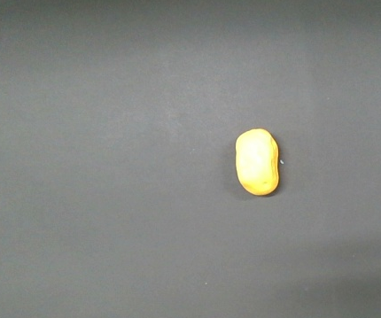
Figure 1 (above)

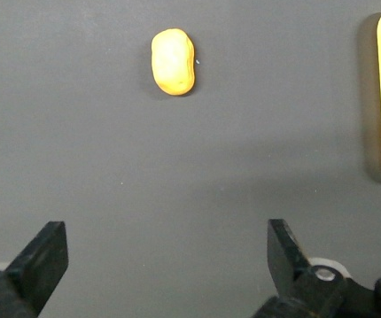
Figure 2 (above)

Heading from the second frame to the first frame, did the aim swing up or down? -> up
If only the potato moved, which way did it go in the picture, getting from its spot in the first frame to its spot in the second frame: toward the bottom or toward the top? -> toward the top
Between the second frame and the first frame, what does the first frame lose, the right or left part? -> right
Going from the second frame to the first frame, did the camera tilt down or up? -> up
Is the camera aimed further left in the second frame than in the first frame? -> no
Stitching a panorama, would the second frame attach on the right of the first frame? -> yes
